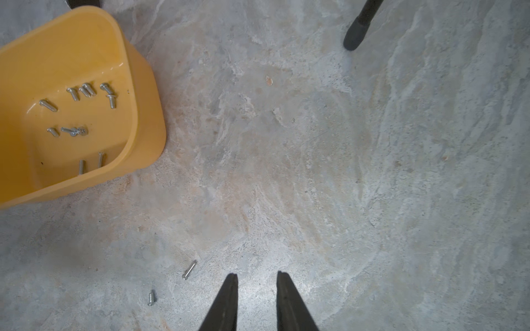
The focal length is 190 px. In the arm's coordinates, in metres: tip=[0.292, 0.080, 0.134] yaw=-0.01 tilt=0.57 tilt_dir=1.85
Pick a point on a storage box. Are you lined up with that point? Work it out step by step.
Storage box: pixel (148, 138)
Going straight down, the gripper lands at: (277, 229)
Gap right in the image ≈ -0.136 m
Gap up in the image ≈ 0.096 m
Image right, in the arm's axes = (cos(yaw), sin(yaw)) = (cos(-0.01), sin(-0.01)) = (1.000, -0.010)
Image up, in the arm's axes = (-sin(yaw), cos(yaw)) = (0.010, 1.000)
Move = gap right × image right + gap up × image up = -0.136 × (1.000, -0.010) + 0.096 × (0.010, 1.000) = (-0.135, 0.097) m
Goal = tip + move = (0.292, 0.080) + (-0.135, 0.097) = (0.157, 0.177) m
Distance to move = √((-0.135)² + 0.097²) = 0.166 m
Lined up (within 0.02 m)? 0.166 ≥ 0.02, so no
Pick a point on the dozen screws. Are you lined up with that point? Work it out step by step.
Dozen screws: pixel (112, 100)
Going straight down, the gripper lands at: (277, 229)
Gap right in the image ≈ -0.224 m
Gap up in the image ≈ 0.157 m
Image right, in the arm's axes = (cos(yaw), sin(yaw)) = (cos(-0.01), sin(-0.01)) = (1.000, -0.010)
Image up, in the arm's axes = (-sin(yaw), cos(yaw)) = (0.010, 1.000)
Move = gap right × image right + gap up × image up = -0.224 × (1.000, -0.010) + 0.157 × (0.010, 1.000) = (-0.222, 0.159) m
Goal = tip + move = (0.292, 0.080) + (-0.222, 0.159) = (0.070, 0.239) m
Distance to move = √((-0.222)² + 0.159²) = 0.273 m
Lined up (within 0.02 m)? 0.273 ≥ 0.02, so no
